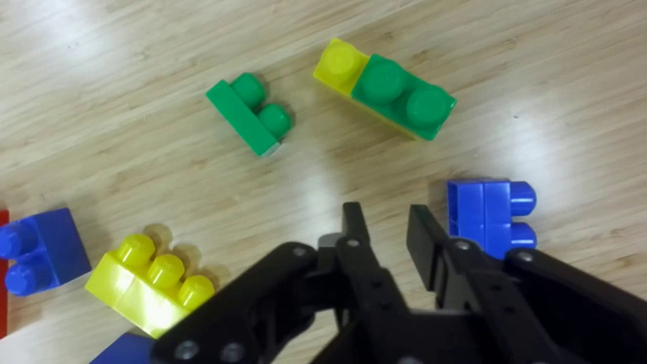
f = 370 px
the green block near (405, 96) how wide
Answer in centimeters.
about 3.2 cm

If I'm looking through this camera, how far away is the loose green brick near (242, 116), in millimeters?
about 282 mm

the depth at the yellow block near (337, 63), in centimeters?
about 24.7 cm

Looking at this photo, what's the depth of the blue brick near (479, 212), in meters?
about 0.274 m

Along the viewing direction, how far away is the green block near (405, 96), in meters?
about 0.242 m

